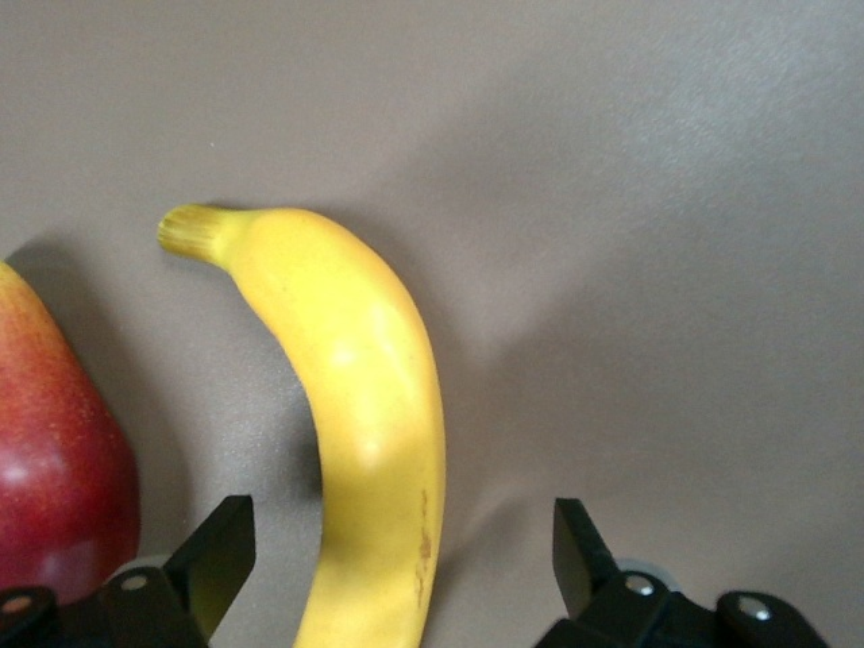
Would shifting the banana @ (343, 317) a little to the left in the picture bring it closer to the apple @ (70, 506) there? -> Yes
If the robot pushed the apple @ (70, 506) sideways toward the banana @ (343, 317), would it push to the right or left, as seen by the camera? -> Right
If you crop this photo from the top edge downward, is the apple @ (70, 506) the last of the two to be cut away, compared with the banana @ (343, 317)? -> Yes
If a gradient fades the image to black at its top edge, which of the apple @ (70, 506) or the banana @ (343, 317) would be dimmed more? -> The banana
